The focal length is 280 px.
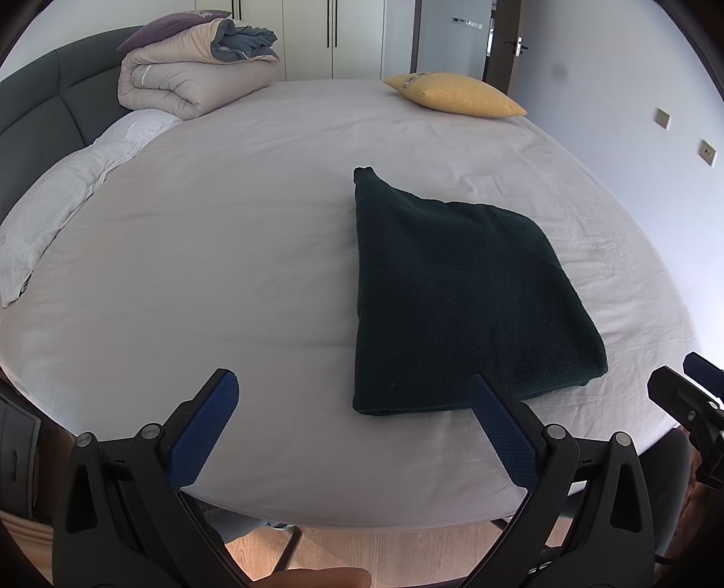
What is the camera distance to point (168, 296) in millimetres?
275

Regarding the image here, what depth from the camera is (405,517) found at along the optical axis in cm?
14.8

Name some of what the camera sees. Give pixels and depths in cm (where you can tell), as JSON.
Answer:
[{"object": "rolled beige duvet", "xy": [190, 77], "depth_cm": 69.2}, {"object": "yellow pillow", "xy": [457, 93], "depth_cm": 63.8}, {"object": "white bed sheet", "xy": [226, 249], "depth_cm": 32.3}, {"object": "white pillow", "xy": [59, 195]}, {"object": "dark green knitted garment", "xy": [462, 299]}]

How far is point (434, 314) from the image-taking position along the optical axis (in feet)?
0.723

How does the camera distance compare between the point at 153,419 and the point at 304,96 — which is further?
the point at 304,96

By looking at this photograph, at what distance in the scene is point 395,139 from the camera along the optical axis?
21.82 inches

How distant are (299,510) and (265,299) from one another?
7.85 inches

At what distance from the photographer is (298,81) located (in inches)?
46.72

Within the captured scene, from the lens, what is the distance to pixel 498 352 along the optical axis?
0.666 ft

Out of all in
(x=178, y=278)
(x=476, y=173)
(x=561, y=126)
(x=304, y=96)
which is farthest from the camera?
(x=561, y=126)

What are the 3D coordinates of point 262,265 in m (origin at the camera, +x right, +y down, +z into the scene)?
(-0.104, -0.029, 0.304)

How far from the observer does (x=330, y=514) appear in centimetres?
15.2

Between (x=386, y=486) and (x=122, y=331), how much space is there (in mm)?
318

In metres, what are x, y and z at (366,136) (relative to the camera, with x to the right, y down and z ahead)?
(0.027, -0.345, 0.558)

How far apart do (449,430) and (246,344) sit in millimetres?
190

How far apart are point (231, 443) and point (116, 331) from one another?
0.207 metres

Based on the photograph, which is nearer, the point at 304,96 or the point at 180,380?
the point at 180,380

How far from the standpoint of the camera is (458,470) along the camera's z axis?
0.553 ft
